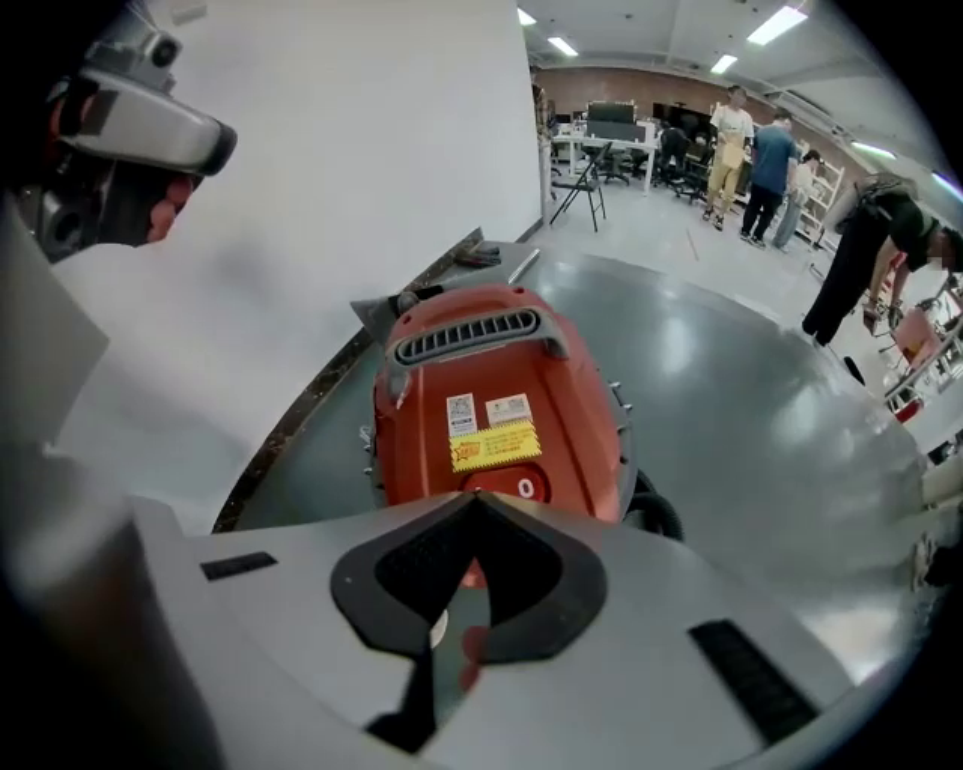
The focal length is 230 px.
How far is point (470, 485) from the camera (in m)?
0.147
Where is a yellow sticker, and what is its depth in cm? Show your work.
Pixel: (509, 442)
Edges: (451, 456), (536, 436)
Size in pixels = sqrt((536 - 451)**2 + (456 - 436)**2) = 87 px
True size ~ 6.2 cm
Depth = focal length * true size / size in pixels = 230 * 6.2 / 87 = 16.4 cm
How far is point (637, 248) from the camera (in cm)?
153.7
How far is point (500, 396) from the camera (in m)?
0.173
